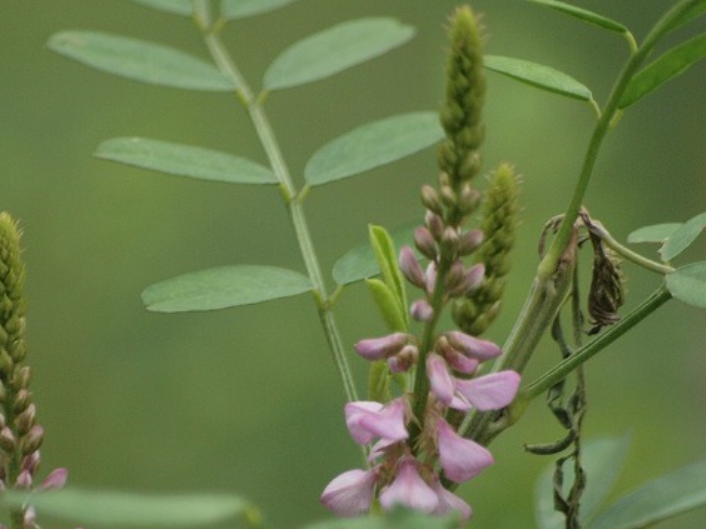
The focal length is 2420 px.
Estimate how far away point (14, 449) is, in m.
0.24
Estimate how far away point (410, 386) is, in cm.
24.4
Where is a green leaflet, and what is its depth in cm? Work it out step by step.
Location: (140, 61)
Endpoints: (48, 39), (232, 83)
Span in pixels = sqrt((232 - 48)^2 + (83 - 39)^2) = 189 px
Real span ≈ 2.3 cm
Depth = focal length * real span / span in pixels = 2420 * 2.3 / 189 = 29.4 cm
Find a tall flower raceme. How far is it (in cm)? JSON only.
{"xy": [430, 353], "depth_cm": 23.6}
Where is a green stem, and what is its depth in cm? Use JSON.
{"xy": [276, 165], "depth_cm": 28.1}
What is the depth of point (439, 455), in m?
0.24
